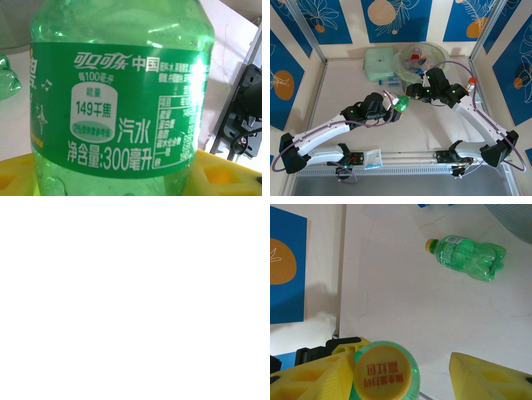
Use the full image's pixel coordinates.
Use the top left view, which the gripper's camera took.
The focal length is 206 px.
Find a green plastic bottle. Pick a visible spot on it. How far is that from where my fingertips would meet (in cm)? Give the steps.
Where the fingertips would meet: pixel (104, 157), depth ~ 9.4 cm
Green plastic bottle: pixel (116, 82), depth ~ 5.1 cm
Forward = object depth - fingertip depth = 5.1 - 9.4 = -4.3 cm
Right of the fingertips ~ 0.2 cm
Down from the fingertips ~ -3.5 cm
Total distance = sqrt(forward**2 + right**2 + down**2) = sqrt((-4.3)**2 + 0.2**2 + (-3.5)**2) = 5.5 cm
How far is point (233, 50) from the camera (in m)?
0.453
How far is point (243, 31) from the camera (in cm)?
49.0
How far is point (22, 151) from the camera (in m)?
0.275
